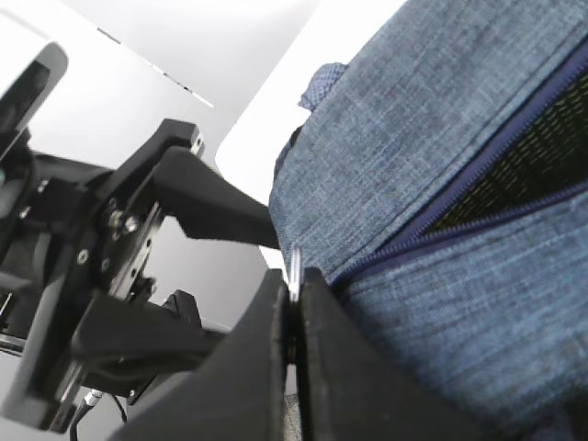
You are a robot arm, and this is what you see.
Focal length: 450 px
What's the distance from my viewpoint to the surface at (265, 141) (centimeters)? 63.0 cm
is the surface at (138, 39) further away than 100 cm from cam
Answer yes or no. no
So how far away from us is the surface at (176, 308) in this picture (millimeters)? 516 mm
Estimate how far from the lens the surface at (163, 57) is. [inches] 34.7 in
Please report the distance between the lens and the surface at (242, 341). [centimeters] 8.4 cm
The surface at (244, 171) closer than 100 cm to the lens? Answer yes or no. yes
